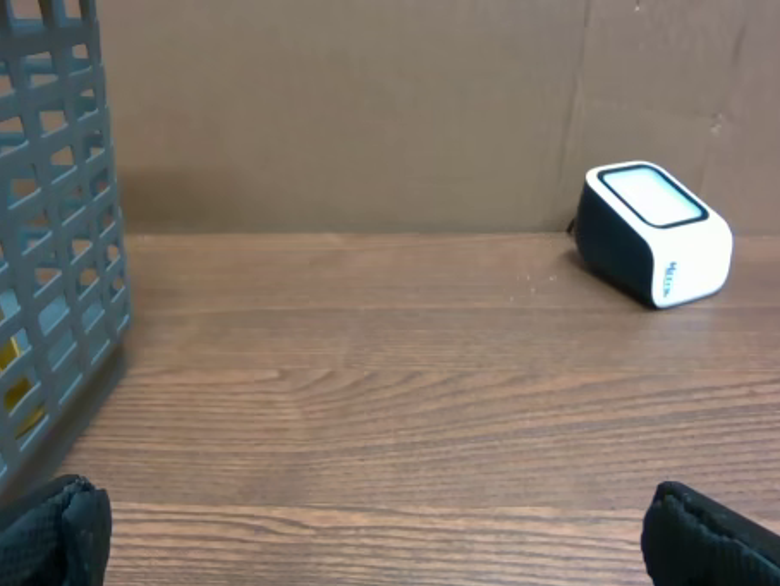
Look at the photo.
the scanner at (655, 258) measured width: 14.2cm.
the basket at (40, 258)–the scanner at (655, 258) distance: 42.6cm.
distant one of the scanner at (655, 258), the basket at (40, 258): The scanner.
